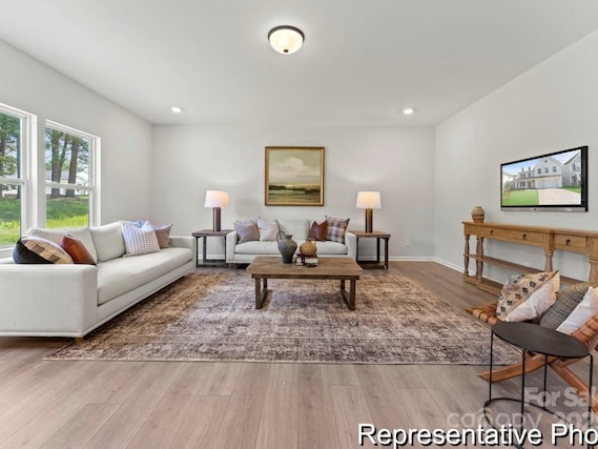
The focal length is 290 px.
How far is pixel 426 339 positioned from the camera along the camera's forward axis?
7.54ft

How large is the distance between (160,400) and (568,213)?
12.3 feet

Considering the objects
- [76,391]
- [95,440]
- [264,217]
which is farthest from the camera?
[264,217]

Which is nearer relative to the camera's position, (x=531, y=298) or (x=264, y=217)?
(x=531, y=298)

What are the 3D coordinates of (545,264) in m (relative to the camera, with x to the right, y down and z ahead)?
(2.34, 0.38, 2.79)

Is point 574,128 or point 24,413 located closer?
point 24,413

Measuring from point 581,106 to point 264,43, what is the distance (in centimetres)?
299

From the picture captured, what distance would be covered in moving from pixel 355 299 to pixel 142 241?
8.89 feet

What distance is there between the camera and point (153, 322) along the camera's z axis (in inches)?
101

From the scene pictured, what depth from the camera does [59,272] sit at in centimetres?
210

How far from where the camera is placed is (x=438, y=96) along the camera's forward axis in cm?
403

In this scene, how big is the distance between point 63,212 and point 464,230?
17.7 ft

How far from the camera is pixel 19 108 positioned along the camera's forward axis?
9.63 feet

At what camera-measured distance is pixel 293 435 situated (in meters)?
1.32

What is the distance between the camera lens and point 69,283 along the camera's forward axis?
209cm

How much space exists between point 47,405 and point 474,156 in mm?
5208

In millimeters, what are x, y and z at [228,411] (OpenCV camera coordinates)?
(-355, 943, 1469)

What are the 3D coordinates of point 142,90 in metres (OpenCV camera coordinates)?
(-2.11, -1.79, 3.91)

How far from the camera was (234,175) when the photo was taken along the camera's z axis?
18.3 feet

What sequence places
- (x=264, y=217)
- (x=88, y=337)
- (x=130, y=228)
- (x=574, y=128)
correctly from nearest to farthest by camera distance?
1. (x=88, y=337)
2. (x=574, y=128)
3. (x=130, y=228)
4. (x=264, y=217)

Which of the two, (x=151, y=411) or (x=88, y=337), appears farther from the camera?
(x=88, y=337)

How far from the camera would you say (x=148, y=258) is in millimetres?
3425

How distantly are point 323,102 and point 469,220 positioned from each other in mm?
2843
